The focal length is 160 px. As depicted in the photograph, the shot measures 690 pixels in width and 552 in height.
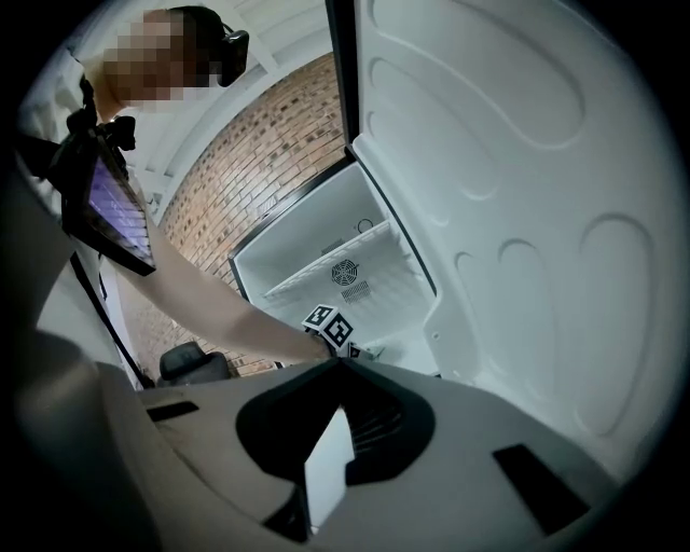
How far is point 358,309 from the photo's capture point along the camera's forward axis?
0.463 metres

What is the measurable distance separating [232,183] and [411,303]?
106.3cm

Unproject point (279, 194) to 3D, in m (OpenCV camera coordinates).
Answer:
(-0.276, -0.374, 0.679)

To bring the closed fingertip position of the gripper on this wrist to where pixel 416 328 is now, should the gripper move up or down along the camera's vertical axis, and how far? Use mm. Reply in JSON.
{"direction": "down", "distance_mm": 91}

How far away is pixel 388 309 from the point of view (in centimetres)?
43.5

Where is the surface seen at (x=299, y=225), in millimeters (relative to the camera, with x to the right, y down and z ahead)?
(-94, -116, 364)

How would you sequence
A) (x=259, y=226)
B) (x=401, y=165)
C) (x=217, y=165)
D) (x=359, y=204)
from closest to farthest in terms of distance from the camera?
(x=401, y=165) → (x=259, y=226) → (x=359, y=204) → (x=217, y=165)

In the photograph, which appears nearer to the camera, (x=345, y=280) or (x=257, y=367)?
(x=345, y=280)

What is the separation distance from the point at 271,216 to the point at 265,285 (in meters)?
0.179

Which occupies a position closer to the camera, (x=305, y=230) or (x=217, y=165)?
(x=305, y=230)

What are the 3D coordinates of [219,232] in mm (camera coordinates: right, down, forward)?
(-700, -254, 807)

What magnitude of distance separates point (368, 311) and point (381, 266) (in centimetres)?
13.1

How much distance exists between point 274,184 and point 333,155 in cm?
30.6

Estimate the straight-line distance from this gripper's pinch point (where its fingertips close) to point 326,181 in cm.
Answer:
28.6

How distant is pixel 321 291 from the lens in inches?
19.34

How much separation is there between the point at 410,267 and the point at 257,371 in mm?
976

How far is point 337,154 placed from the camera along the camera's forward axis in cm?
59.1

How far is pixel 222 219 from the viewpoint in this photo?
0.794 metres

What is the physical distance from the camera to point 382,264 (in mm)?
429

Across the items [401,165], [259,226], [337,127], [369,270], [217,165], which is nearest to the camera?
[401,165]

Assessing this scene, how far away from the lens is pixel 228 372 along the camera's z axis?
803 millimetres

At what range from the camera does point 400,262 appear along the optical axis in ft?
1.351

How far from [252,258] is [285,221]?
0.136 m

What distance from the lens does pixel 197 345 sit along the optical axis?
76.1cm

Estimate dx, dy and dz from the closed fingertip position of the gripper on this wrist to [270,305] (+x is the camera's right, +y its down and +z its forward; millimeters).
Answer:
(-165, 21, 274)

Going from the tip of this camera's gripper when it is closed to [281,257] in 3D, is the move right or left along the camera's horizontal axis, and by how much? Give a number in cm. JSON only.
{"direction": "left", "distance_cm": 16.2}

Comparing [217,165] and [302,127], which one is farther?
[217,165]
